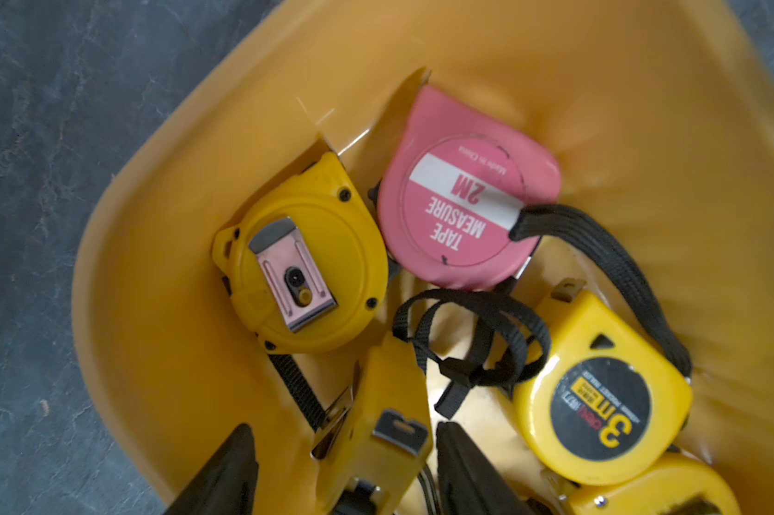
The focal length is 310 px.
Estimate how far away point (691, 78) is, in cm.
7.0
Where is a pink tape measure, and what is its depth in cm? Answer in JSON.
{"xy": [467, 170], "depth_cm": 10.6}
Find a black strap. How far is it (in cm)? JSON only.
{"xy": [551, 220], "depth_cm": 10.5}
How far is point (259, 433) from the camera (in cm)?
11.8
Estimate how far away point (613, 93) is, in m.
0.086
